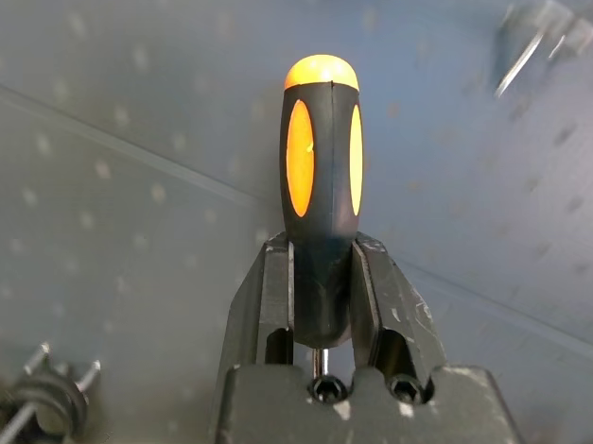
Estimate depth: the surface at <145, 129>. In cm, please.
15.5 centimeters
Length of the straight line joining the surface at <138, 19> and the screwdriver at pixel <320, 201>? In cm, please.
10.3 centimeters
What's the z-distance of the surface at <252, 68> from the camera? In cm, please.
15.0 centimeters
